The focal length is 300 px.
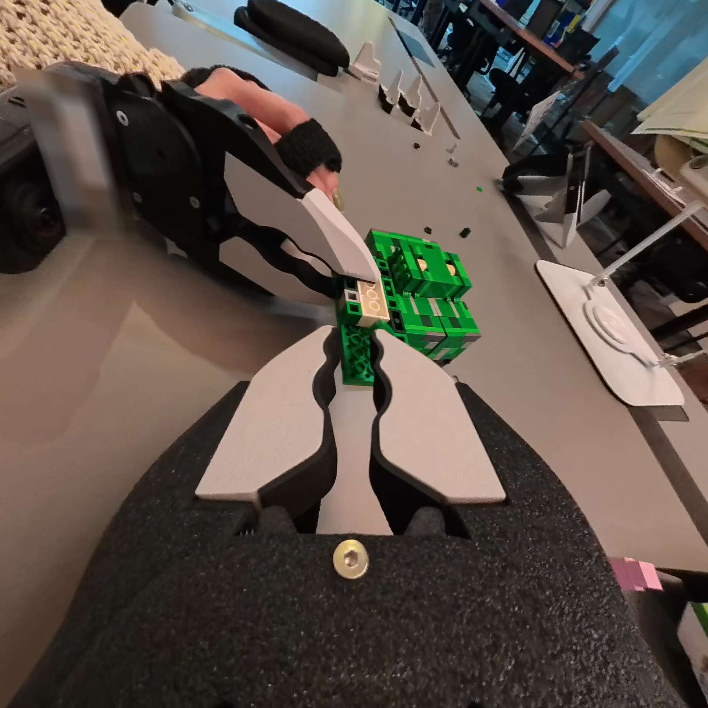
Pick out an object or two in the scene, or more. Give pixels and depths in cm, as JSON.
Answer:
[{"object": "green lego build", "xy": [425, 302], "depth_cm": 20.8}, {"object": "green plate", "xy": [358, 362], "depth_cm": 14.7}, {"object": "grey desk", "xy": [383, 134], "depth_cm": 45.4}]

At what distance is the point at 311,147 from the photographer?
0.490 ft

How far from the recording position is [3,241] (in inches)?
4.20

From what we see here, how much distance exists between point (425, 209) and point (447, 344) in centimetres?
25.3

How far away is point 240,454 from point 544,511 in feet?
0.220

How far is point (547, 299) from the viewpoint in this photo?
0.392m

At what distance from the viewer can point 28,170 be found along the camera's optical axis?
0.109 meters

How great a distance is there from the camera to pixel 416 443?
0.074m

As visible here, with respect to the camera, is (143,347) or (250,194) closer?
(250,194)

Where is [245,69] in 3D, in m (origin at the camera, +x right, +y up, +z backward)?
(-0.140, 0.369, -0.385)

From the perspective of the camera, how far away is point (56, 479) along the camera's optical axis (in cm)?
12.6

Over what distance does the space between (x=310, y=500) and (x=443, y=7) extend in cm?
548.9

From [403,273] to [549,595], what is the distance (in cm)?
17.7

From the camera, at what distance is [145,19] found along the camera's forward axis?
34.7 centimetres

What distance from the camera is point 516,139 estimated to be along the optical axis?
3.714 m

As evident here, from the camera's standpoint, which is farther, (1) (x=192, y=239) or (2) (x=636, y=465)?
(2) (x=636, y=465)

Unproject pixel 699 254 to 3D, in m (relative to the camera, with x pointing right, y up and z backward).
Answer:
(1.447, 0.418, -1.243)

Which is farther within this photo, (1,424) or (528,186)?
(528,186)
